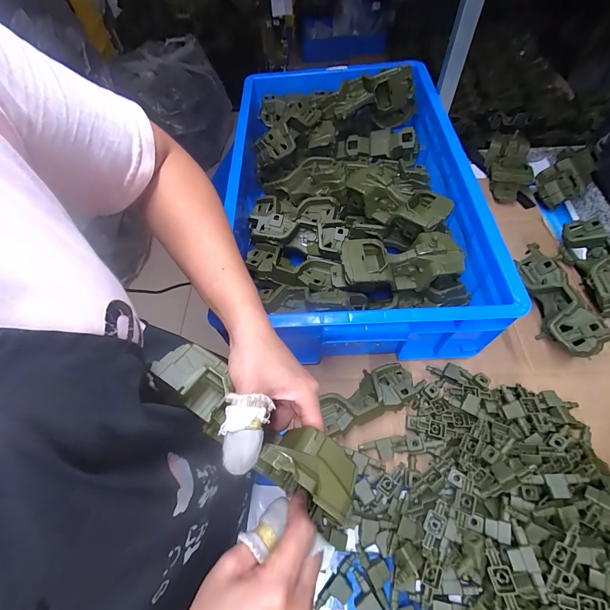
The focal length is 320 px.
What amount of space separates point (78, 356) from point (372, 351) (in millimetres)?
430

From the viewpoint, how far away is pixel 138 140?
26.3 centimetres

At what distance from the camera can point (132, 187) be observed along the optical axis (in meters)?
0.27

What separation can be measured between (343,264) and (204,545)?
0.35 meters

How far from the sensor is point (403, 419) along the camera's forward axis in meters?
0.47

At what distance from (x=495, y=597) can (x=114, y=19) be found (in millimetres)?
3031

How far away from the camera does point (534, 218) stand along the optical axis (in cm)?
63.3

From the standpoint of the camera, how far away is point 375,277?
444mm

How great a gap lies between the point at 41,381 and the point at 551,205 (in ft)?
2.65

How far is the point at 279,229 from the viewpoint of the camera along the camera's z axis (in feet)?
1.82

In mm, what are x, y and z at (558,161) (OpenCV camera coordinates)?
(502, -285, 634)

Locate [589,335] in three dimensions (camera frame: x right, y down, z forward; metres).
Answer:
(0.393, 0.043, 0.443)

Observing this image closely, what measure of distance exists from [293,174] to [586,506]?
0.65 meters

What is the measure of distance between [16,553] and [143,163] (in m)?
0.26

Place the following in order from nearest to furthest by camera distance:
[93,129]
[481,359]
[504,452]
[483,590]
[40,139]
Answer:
[40,139] → [93,129] → [483,590] → [504,452] → [481,359]

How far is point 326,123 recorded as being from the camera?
0.69m

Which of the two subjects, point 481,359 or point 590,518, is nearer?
point 590,518

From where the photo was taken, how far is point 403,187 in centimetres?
64.2

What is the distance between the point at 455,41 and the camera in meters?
0.53

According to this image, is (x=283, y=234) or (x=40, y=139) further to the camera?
(x=283, y=234)

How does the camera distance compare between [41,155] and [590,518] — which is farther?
[590,518]

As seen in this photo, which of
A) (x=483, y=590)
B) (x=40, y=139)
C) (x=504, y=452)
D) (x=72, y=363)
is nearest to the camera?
(x=72, y=363)

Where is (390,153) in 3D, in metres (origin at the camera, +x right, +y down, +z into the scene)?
(0.185, -0.328, 0.694)
